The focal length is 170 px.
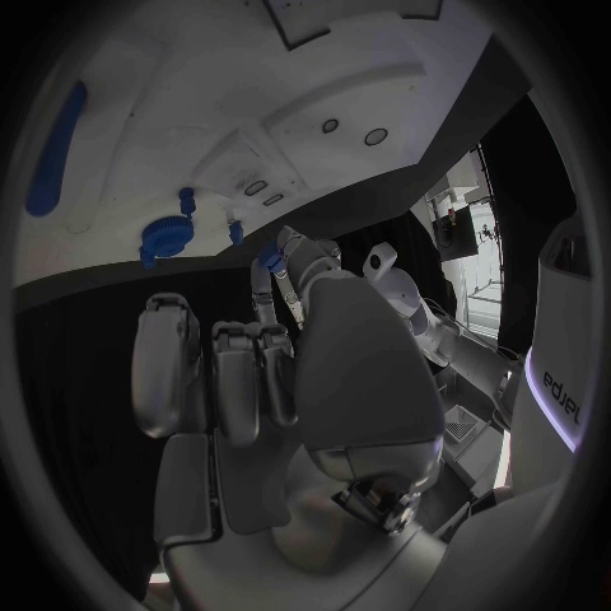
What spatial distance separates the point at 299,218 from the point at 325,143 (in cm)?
19.4

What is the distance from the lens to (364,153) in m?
0.141

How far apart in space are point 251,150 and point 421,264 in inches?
60.57

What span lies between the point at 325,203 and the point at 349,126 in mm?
173

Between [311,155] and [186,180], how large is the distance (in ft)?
0.350

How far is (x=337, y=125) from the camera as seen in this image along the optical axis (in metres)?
0.098

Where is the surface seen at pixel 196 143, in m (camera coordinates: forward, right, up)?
(0.080, -0.068, 0.085)

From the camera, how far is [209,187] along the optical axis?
4.72 inches

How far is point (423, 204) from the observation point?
116.6 cm

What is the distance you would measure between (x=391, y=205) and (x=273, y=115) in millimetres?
398

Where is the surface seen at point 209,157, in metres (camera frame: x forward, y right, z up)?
(0.095, -0.066, 0.085)

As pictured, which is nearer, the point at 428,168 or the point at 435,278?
the point at 428,168

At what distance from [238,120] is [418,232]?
5.112 feet

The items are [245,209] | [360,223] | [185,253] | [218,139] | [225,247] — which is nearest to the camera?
[218,139]

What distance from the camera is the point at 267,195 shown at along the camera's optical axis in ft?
0.562

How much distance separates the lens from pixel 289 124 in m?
0.089

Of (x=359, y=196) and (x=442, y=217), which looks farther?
(x=442, y=217)

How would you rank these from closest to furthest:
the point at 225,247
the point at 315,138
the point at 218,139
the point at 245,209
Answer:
the point at 218,139 < the point at 315,138 < the point at 245,209 < the point at 225,247

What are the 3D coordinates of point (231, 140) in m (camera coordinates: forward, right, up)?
(0.090, -0.047, 0.089)

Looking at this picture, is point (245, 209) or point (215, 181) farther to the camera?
point (245, 209)

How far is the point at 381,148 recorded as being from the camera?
5.28 inches

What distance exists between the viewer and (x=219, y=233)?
0.234m

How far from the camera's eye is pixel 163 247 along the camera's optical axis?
14.9cm
